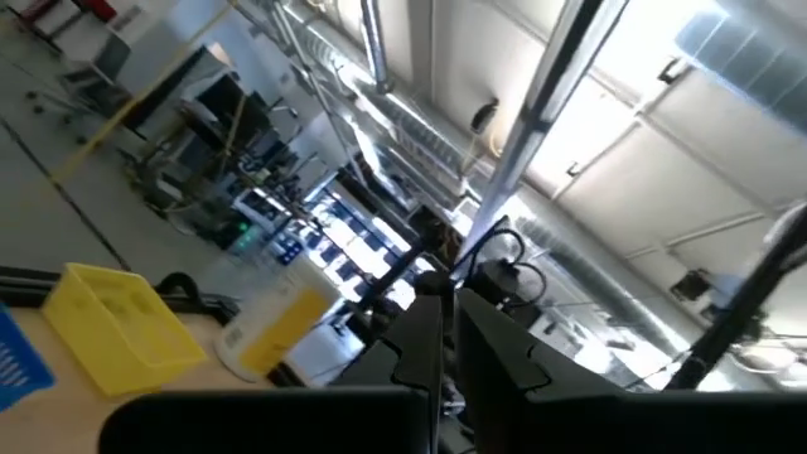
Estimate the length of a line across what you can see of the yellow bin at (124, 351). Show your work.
True size ~ 12.0 cm
Edges: (77, 356), (157, 295)
Size in pixels = sqrt((157 - 77)**2 + (356 - 295)**2) = 101 px
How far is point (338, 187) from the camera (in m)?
5.21
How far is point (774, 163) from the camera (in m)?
2.38
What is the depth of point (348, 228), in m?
5.13
